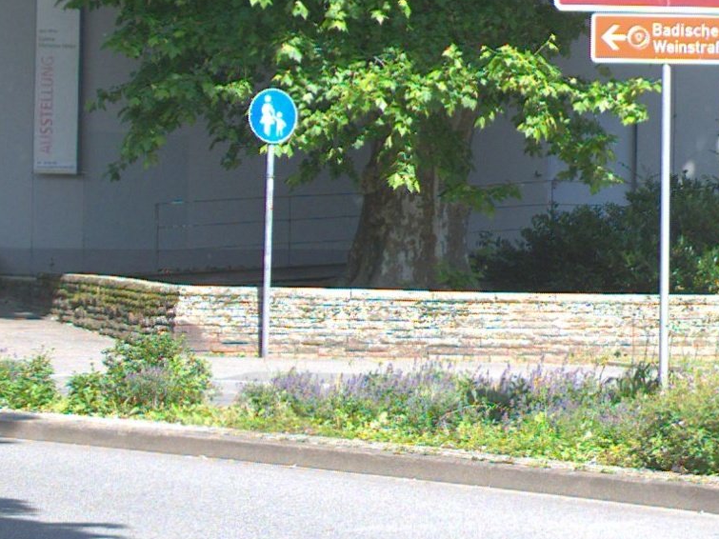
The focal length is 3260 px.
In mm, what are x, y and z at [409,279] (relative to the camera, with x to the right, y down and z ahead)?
(666, 131, 43263)

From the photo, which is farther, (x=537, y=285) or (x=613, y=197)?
(x=613, y=197)

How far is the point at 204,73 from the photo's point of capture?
41.0m

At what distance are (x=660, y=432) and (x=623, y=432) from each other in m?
1.53

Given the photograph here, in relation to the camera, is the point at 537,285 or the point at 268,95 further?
the point at 537,285

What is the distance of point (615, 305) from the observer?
36.9 m

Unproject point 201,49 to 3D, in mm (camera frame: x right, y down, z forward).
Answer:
(-2001, -2772, 41447)

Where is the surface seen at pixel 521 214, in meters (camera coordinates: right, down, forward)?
(2.40, -0.80, 48.31)

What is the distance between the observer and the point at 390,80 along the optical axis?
39276mm

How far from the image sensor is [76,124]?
48254 millimetres

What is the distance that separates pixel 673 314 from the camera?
122 ft

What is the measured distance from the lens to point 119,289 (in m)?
40.8

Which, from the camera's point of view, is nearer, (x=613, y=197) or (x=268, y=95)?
(x=268, y=95)

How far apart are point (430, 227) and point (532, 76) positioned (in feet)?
16.1

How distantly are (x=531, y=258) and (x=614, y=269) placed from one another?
2.01 metres

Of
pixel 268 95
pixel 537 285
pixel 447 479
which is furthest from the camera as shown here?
pixel 537 285

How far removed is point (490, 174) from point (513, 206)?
1.76ft

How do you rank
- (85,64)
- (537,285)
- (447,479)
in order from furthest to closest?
(85,64), (537,285), (447,479)

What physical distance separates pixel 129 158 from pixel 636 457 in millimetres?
27977

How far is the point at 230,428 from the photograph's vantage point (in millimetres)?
23498

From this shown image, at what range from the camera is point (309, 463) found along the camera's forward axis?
22388 mm

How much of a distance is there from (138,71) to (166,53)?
22.7 feet

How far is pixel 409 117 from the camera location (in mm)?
39971
